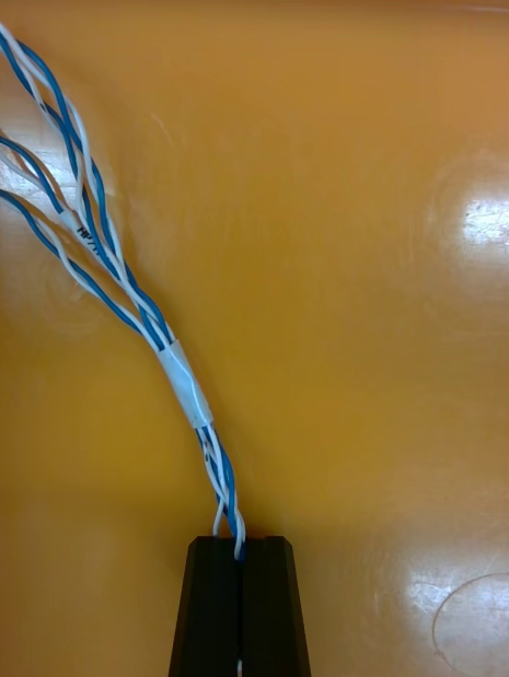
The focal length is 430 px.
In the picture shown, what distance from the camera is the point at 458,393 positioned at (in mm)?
96

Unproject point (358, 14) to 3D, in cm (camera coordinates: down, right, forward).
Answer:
(-6.2, 2.0, 8.2)

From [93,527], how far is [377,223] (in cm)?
9.6

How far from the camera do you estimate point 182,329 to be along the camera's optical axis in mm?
94

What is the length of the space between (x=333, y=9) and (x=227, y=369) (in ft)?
0.242

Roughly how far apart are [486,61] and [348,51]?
0.026 m

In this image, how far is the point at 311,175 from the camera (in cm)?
8.7

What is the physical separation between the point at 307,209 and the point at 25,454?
0.085 m

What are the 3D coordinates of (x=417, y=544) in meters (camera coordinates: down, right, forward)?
(0.050, 0.039, 0.104)

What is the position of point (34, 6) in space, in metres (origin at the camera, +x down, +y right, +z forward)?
(-0.064, -0.043, 0.082)

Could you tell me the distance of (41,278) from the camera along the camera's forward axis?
0.304 feet

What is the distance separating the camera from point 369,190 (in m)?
0.087

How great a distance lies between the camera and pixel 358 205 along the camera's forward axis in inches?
3.46

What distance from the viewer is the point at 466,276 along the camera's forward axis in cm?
9.1

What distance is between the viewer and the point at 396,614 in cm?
10.8

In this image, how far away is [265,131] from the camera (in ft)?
0.279

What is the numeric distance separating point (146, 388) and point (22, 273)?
3.7 cm
